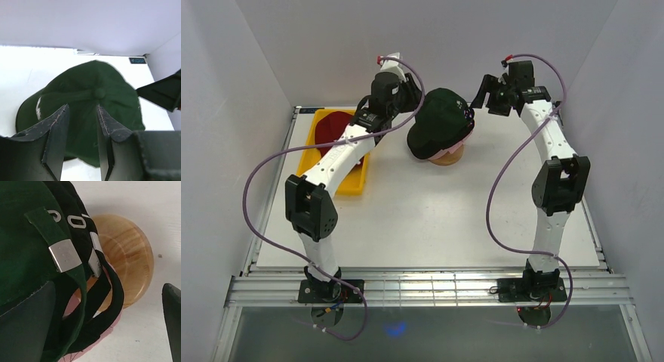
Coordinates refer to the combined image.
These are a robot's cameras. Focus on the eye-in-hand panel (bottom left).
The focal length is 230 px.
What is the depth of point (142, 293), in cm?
34.8
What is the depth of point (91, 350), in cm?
40.8
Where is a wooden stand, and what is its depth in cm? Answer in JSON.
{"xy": [129, 256], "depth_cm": 33.8}
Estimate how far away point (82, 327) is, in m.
0.190
